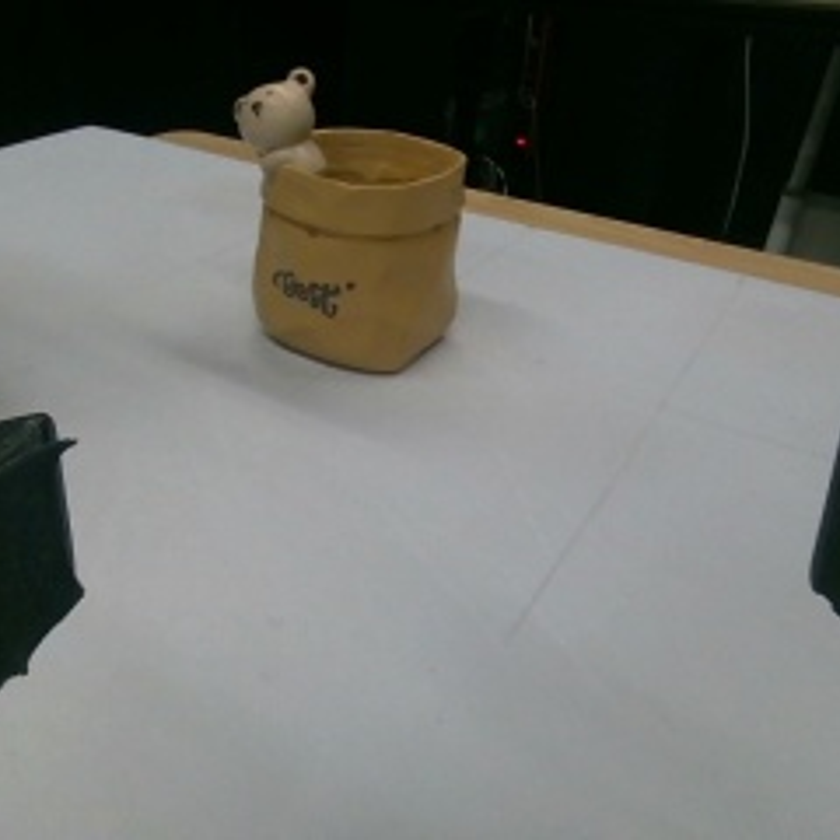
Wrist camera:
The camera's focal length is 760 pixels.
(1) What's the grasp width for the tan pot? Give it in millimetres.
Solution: 76mm.
